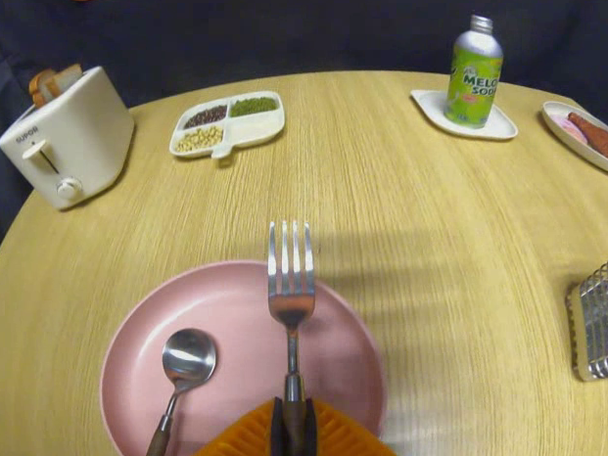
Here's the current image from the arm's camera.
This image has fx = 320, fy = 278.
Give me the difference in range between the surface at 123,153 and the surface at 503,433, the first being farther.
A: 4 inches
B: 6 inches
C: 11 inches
C: 11 inches
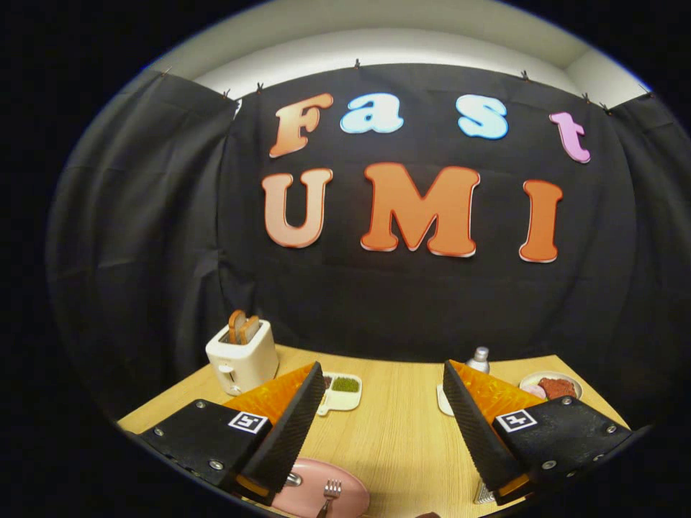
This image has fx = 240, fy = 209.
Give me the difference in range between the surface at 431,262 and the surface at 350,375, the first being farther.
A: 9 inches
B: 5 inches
B: 5 inches
